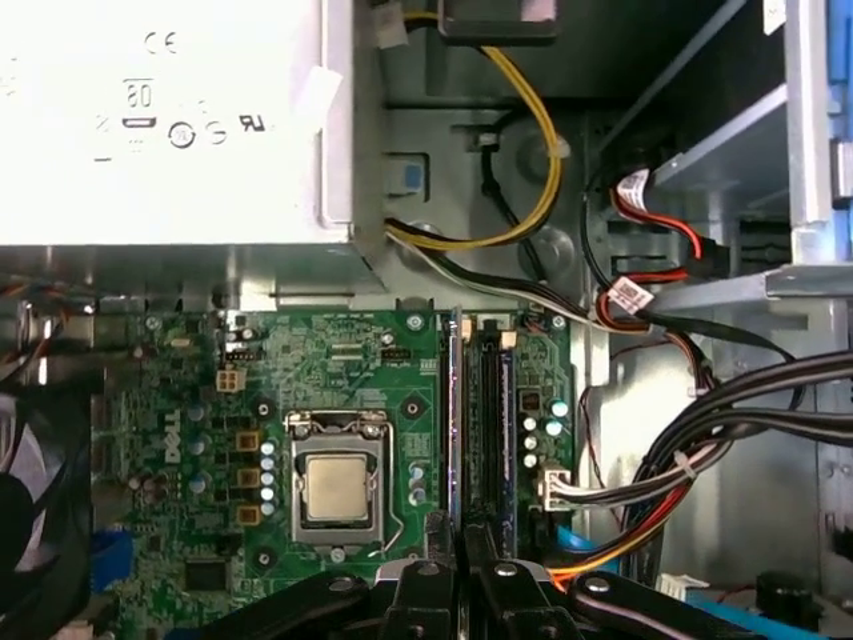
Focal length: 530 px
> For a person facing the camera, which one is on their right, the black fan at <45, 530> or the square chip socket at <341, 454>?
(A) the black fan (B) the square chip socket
(A) the black fan
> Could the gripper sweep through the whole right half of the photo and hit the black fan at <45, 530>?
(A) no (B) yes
(A) no
